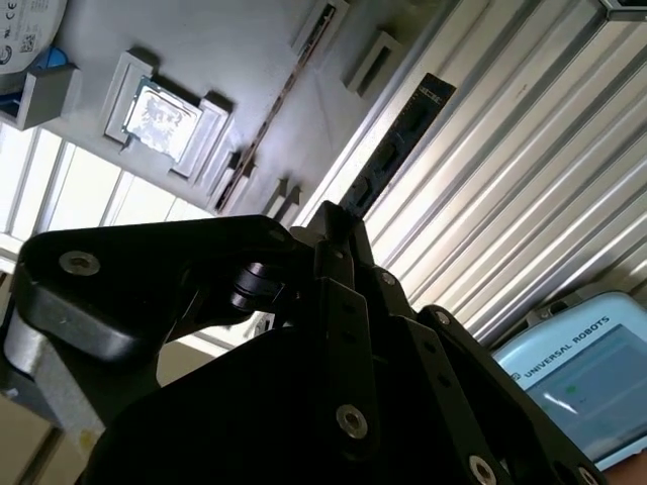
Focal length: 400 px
**From where this photo was taken, how far away is the ram near (x=399, y=141)? Measure in meters.**
0.135 metres

**how far is the ram near (x=399, y=141) from the surface at (x=557, y=325) in real life
Measure in meters.**
0.252 metres

**Depth reading at the surface at (x=109, y=396)? Measure in meters.**
0.065 metres

**please estimate depth for the surface at (x=464, y=441)
Measure in meters.**
0.066 metres

**Work out how far the surface at (x=53, y=241) is from the surface at (x=521, y=355). Measure in meters.**
0.336 metres

**what depth is the surface at (x=53, y=241) at
Measure in meters.**
0.073 metres

**The surface at (x=557, y=325) — depth? Measure in meters.**
0.307 metres

**distance from camera to the surface at (x=521, y=355)? Measure in meters.**
0.320 metres

